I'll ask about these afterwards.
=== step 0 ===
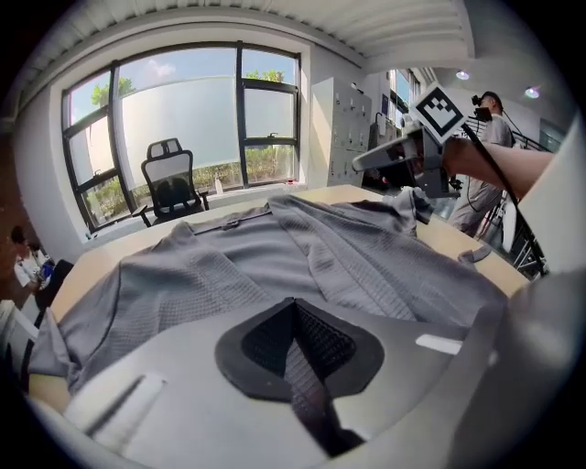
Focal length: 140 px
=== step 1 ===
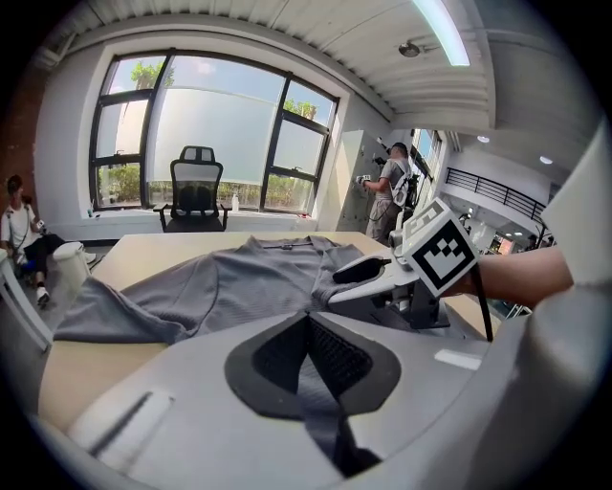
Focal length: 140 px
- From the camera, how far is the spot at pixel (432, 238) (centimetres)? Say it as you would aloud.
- eleven centimetres
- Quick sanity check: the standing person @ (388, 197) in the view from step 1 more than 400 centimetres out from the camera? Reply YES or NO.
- NO
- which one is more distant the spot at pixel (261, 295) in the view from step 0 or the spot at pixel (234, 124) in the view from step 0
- the spot at pixel (234, 124) in the view from step 0
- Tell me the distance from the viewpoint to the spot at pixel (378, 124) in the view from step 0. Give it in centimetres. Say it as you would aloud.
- one hundred ninety-nine centimetres
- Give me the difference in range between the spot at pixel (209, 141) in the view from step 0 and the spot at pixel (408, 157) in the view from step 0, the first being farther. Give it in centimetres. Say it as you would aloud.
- one hundred thirty-one centimetres
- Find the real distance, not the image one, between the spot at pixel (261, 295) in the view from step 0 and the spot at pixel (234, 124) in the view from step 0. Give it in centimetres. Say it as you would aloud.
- two hundred sixteen centimetres
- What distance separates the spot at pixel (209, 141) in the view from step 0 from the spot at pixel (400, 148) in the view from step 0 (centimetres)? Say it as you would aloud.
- two hundred nine centimetres
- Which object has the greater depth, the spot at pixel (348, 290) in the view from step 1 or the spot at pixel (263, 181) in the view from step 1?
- the spot at pixel (263, 181) in the view from step 1
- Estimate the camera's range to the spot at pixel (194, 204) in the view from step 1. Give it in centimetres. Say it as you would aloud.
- one hundred twenty centimetres
